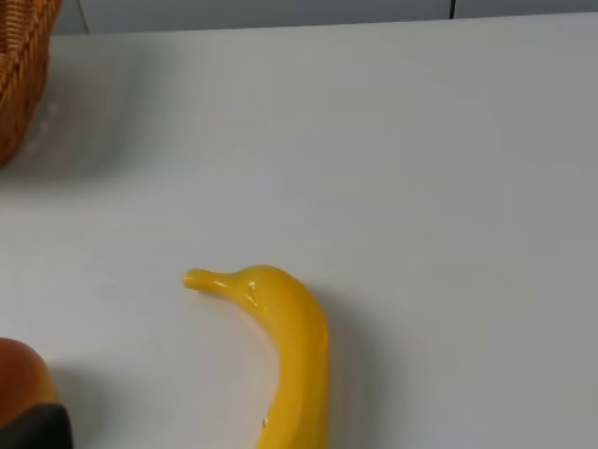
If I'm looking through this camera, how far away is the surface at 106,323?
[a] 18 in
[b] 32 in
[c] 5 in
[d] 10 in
[a] 18 in
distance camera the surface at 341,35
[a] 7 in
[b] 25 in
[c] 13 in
[b] 25 in
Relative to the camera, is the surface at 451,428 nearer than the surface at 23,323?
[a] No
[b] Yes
[b] Yes
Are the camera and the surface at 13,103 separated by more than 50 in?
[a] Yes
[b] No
[b] No
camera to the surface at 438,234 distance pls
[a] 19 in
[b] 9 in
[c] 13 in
[a] 19 in
